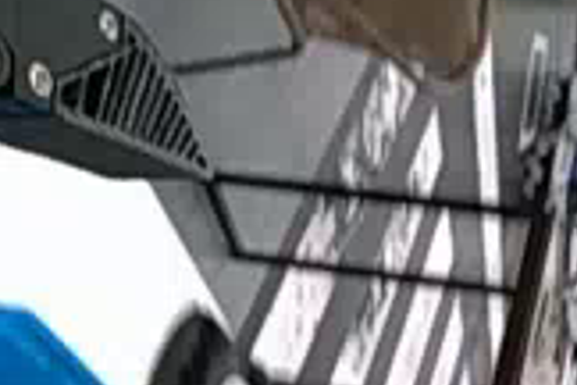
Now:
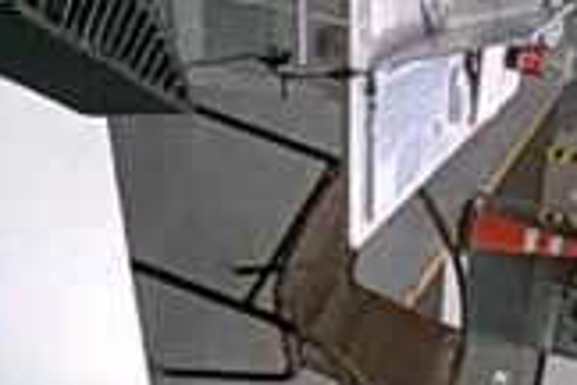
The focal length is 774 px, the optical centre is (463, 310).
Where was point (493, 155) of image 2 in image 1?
out of view
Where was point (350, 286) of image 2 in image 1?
out of view
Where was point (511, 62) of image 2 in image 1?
out of view
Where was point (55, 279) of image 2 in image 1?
out of view
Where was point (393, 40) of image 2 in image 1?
out of view
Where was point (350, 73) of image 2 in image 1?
out of view
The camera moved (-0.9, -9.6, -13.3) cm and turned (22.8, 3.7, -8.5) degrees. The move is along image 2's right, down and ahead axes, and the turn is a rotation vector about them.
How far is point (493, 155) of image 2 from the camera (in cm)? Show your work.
Same point in image 1: out of view, so can't triangulate
Estimated depth: about 593.4 cm
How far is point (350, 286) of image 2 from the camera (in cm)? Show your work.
Same point in image 1: out of view, so can't triangulate
Estimated depth: about 205.7 cm
